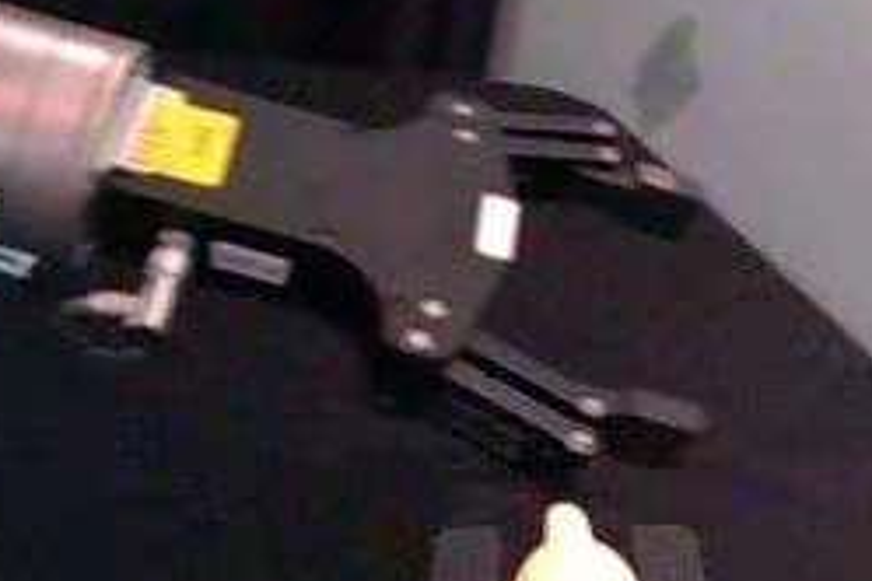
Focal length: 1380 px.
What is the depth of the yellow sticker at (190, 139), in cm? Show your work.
Physical span ≈ 2.2 cm
Edges: (144, 128), (232, 150)
Apparent span = √((232 - 144)² + (150 - 128)²) = 91 px
Distance from the camera = focal length × physical span / apparent span = 1380 × 2.2 / 91 = 33.4 cm
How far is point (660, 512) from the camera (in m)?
0.47
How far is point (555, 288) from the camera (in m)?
0.62
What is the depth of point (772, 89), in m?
0.72
